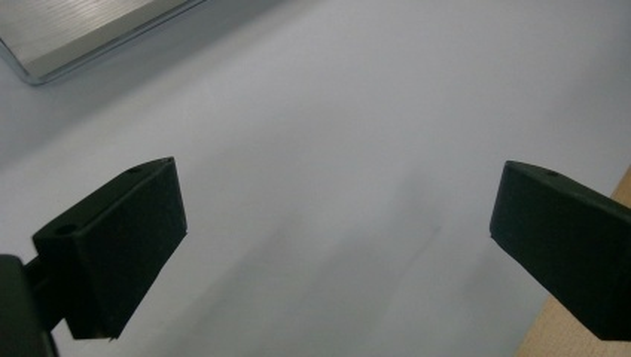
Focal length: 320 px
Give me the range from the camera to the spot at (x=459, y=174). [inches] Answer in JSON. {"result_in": 5.9}
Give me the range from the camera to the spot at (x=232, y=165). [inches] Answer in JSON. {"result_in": 6.0}
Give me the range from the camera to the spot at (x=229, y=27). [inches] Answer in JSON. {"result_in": 8.0}
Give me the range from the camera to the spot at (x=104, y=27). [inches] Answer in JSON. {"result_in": 7.2}
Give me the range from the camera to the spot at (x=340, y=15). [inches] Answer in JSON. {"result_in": 8.2}
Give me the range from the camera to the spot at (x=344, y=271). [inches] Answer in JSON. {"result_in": 5.0}
